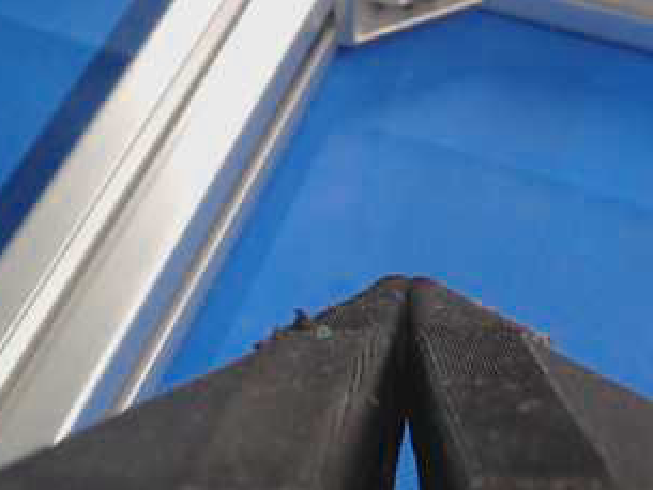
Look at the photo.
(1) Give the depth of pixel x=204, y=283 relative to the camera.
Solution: About 27.6 centimeters from the camera.
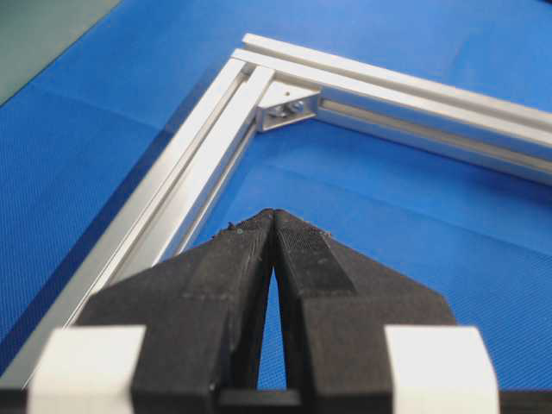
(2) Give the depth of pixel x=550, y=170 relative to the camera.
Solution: About 28.5 centimeters from the camera.
